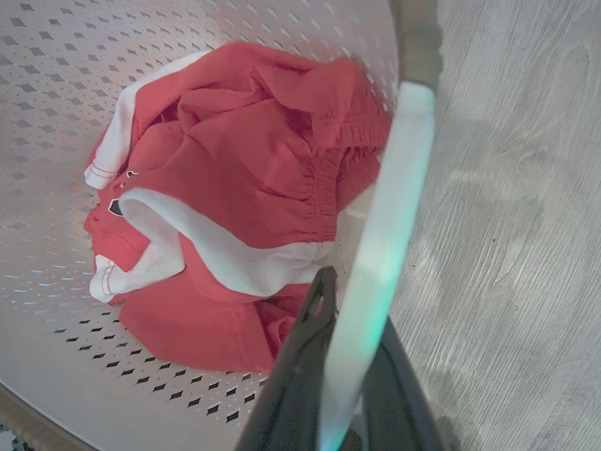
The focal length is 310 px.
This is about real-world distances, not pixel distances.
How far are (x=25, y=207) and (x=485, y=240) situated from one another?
0.416 meters

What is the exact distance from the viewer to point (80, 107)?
224 millimetres

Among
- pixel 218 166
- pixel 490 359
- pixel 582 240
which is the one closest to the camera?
pixel 218 166

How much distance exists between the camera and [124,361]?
192 mm

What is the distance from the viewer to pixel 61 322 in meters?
0.206

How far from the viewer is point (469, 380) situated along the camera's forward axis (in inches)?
14.19

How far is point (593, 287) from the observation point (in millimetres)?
302

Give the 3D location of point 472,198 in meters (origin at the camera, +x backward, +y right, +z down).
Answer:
(-0.331, 0.196, -0.030)

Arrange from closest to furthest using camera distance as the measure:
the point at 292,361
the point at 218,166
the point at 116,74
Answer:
the point at 292,361
the point at 218,166
the point at 116,74

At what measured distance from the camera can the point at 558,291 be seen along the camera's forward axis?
0.314m

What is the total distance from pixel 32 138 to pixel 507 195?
16.59 inches

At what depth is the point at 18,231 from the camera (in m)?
0.225

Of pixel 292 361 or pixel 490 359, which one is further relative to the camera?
pixel 490 359

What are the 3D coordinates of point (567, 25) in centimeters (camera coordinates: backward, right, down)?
(-27.5, 27.4, -20.7)

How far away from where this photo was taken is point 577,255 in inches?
11.91

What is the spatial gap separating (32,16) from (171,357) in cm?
21.5

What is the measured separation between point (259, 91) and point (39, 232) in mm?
188

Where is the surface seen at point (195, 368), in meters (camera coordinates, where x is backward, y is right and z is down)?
(-0.189, -0.062, 0.084)

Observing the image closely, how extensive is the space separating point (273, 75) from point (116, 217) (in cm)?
13.7

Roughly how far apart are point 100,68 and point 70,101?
0.101 ft

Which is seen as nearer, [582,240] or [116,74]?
[116,74]

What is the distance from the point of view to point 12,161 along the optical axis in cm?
21.8
